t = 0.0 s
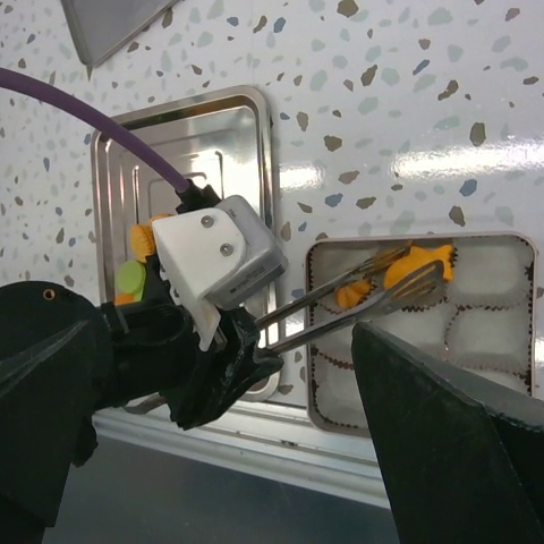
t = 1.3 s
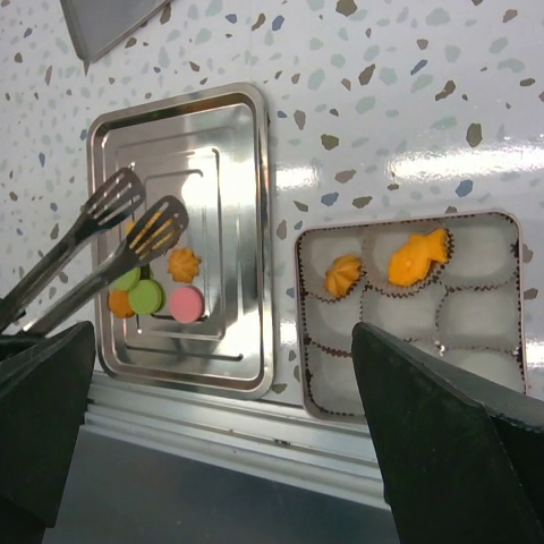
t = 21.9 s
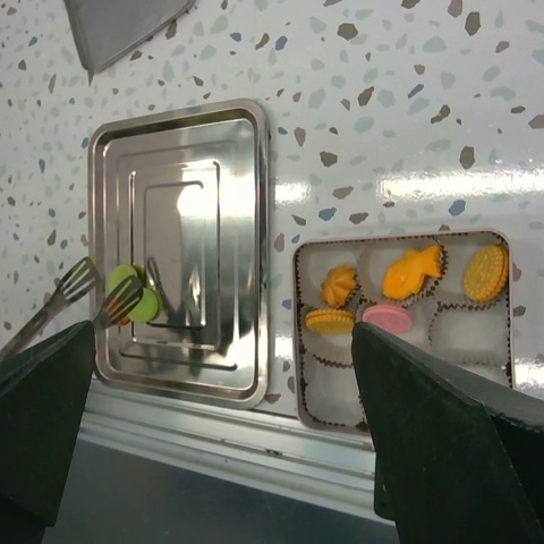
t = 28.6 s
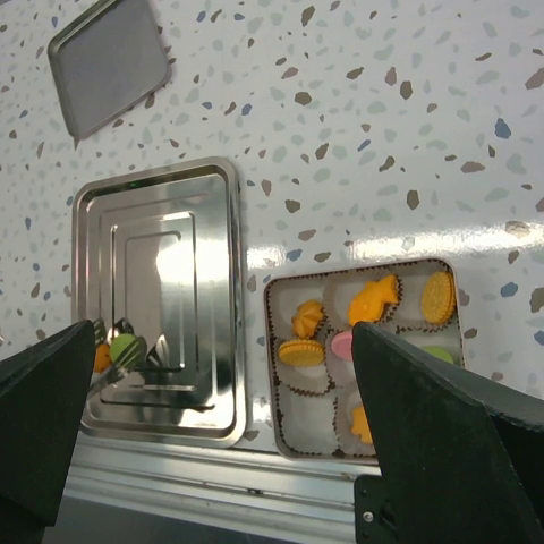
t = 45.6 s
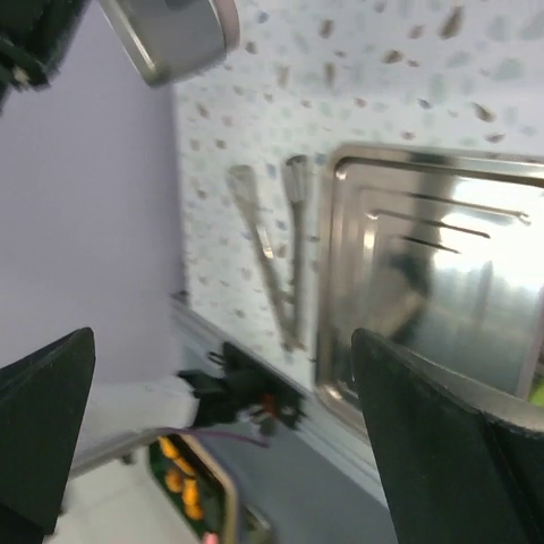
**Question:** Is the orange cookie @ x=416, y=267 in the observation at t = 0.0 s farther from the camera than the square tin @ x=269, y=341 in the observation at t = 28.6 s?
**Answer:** Nope.

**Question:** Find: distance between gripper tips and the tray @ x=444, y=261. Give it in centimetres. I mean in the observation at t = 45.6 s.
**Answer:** 34.2 centimetres.

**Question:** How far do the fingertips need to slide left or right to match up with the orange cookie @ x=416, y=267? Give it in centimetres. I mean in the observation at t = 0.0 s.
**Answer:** Right 16.5 centimetres.

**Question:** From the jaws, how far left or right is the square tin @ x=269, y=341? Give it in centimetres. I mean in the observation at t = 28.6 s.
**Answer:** Right 4.5 centimetres.

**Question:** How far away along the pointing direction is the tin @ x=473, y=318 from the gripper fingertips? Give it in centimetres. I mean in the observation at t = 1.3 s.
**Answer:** 12.8 centimetres.

